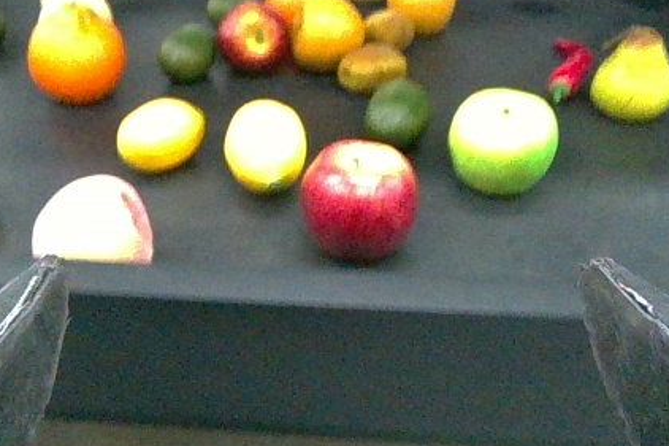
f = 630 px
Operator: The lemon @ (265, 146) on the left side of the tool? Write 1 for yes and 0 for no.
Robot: 1
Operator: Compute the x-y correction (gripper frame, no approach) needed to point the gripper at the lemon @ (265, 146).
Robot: 1.1 centimetres left, 18.7 centimetres down
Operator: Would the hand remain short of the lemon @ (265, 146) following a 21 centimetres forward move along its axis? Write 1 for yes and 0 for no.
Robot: 1
